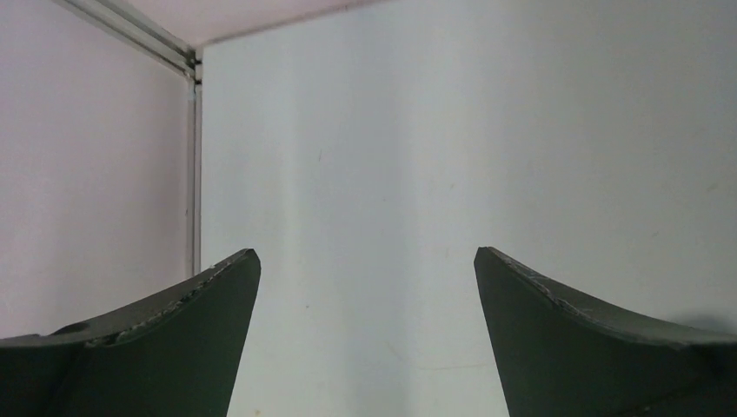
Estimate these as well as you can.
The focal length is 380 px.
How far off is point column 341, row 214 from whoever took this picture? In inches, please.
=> 16.1 inches from the camera.
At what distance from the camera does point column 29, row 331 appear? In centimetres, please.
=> I'd estimate 34.4 centimetres.
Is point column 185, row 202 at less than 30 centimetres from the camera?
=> No
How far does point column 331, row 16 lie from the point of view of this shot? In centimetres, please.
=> Maybe 44.4 centimetres.
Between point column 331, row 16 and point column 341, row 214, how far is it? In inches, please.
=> It comes to 9.4 inches.
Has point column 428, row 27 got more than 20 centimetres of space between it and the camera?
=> Yes
